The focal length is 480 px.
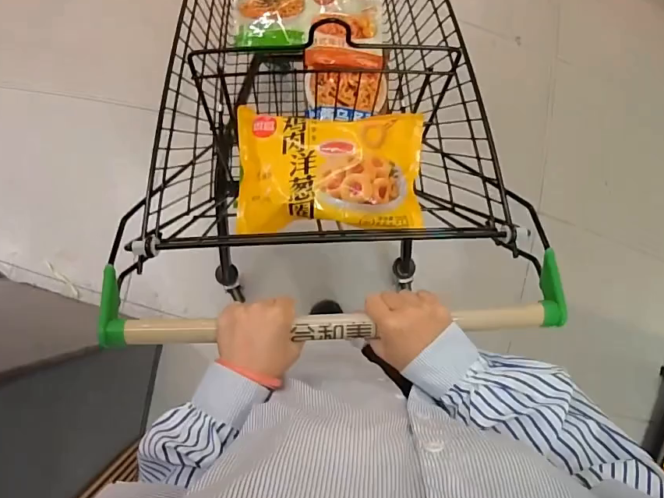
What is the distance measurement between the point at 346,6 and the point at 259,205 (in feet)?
2.01

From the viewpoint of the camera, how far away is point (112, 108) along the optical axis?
4.173 feet

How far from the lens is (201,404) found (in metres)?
0.43

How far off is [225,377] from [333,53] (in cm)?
76.3

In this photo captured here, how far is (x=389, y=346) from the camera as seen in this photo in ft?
1.56

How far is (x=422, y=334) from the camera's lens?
46.2cm

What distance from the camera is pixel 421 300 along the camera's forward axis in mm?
477

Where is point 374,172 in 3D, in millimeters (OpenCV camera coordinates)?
(59, -107, 665)

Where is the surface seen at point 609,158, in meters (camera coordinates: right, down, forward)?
(0.974, -0.326, 1.461)

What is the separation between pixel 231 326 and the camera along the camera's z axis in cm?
45.0

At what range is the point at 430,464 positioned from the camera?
26.1 centimetres

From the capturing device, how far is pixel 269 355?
453 mm

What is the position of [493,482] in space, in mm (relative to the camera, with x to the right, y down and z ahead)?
(94, 133, 241)

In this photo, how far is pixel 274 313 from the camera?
0.46 meters

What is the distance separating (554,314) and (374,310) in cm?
21.0
